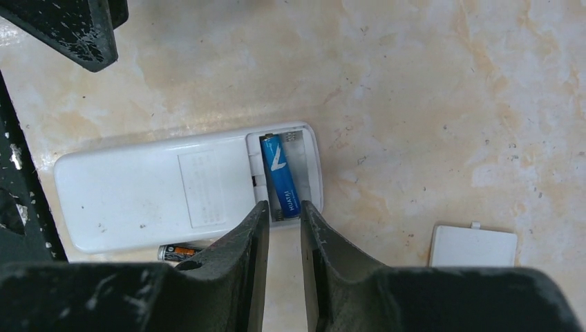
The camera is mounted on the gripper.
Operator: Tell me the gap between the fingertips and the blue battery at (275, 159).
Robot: 2.7 cm
